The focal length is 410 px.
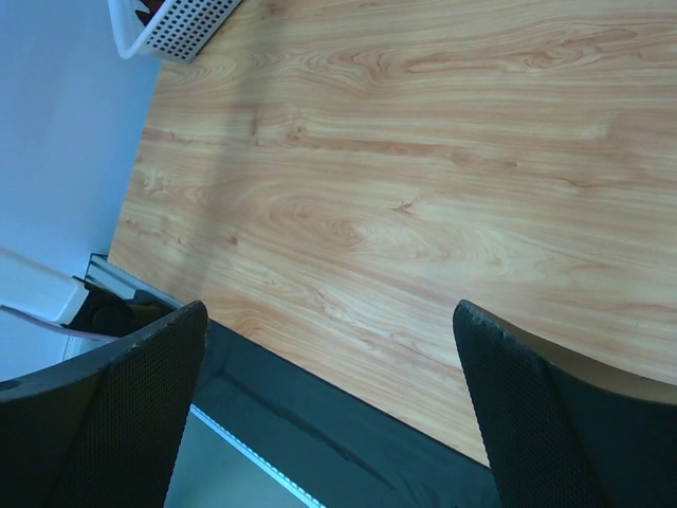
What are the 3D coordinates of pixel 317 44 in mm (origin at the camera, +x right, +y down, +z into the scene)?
(-21, -273, 536)

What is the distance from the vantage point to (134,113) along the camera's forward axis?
2.661 ft

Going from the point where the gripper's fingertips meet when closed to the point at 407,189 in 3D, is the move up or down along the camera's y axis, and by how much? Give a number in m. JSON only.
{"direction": "up", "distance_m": 0.085}

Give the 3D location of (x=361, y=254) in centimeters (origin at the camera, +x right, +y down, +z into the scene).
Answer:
(3.0, 0.3, 45.0)

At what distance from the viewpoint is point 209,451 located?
1.759 ft

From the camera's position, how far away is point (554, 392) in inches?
3.21

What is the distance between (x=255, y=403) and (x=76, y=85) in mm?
647

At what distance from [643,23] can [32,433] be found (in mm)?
447

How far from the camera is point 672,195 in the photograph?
298 mm

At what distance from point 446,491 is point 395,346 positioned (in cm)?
13.3

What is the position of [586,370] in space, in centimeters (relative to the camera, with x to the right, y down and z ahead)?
(5.1, 2.4, 8.2)

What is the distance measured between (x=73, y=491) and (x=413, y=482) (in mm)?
366

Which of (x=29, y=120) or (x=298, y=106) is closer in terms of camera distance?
(x=298, y=106)

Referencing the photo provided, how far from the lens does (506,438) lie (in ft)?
0.341

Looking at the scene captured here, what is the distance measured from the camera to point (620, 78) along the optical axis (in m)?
0.328

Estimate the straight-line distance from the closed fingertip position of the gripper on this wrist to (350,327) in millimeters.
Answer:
302

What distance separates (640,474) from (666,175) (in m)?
0.326

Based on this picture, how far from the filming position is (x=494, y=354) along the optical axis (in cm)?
11.1

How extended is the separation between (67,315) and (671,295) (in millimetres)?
603

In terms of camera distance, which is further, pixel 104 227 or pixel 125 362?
pixel 104 227

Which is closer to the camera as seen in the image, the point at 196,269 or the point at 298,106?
the point at 298,106

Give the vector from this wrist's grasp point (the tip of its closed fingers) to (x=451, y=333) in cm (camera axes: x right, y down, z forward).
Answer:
(11.0, 5.5, 23.0)

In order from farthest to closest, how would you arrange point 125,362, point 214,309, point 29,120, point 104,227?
point 104,227 > point 29,120 > point 214,309 > point 125,362

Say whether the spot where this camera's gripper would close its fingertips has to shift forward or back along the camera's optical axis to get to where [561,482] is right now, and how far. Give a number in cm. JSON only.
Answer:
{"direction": "back", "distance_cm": 6.9}

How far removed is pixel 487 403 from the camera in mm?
117

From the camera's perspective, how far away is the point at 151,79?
0.819 metres

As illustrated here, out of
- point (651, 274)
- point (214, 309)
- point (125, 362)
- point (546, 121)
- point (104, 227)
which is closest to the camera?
point (125, 362)
